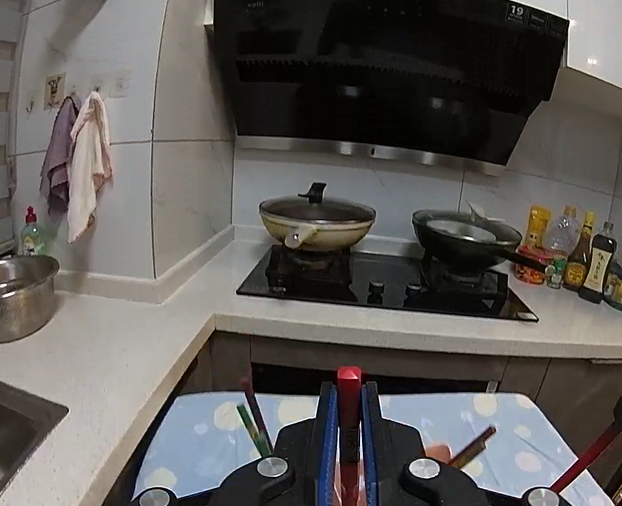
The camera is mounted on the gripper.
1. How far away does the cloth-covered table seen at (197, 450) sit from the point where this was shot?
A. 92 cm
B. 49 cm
B. 49 cm
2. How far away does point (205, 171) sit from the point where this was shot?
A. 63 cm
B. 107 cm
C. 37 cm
B. 107 cm
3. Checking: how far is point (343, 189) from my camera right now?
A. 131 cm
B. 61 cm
A. 131 cm
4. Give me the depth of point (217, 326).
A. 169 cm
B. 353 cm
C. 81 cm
C. 81 cm
